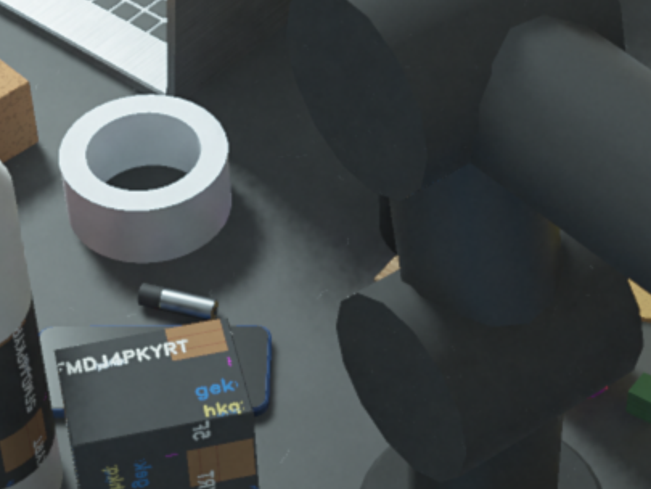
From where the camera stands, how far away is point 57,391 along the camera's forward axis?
1362 mm

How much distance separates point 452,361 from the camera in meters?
1.09

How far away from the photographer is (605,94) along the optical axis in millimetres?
982

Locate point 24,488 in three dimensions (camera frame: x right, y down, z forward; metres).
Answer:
(-0.173, 0.140, 1.279)

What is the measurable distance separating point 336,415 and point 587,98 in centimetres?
42.1

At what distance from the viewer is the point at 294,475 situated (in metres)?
1.32

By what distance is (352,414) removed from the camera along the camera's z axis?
1.35 metres

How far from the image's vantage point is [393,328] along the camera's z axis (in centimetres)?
110.7

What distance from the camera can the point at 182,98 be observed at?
1551 millimetres

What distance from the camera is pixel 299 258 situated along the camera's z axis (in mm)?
1448

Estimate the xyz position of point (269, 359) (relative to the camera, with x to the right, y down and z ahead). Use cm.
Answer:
(-3.5, 7.1, 137.7)
